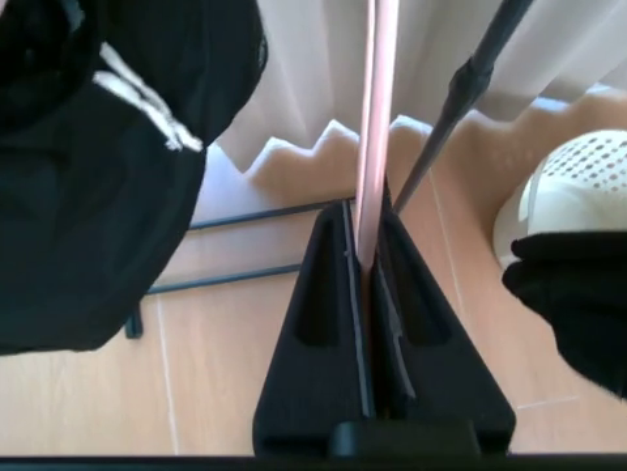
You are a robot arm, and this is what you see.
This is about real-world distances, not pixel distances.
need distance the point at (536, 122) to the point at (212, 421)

1.30 meters

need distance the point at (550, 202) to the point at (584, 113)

0.32 meters

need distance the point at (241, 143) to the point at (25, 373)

0.90 meters

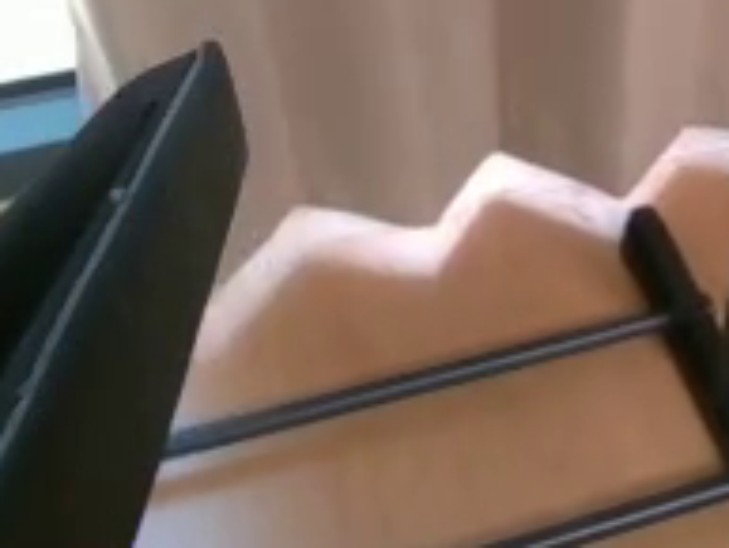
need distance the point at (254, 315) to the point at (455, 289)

0.17 meters

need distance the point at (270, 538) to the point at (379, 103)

0.35 meters

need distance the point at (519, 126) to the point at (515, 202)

0.08 meters

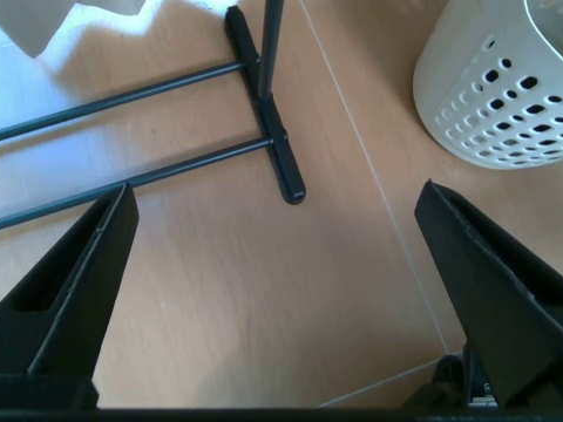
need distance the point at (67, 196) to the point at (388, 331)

0.64 meters

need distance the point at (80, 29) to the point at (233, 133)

0.39 meters

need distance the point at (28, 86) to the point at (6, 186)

0.21 meters

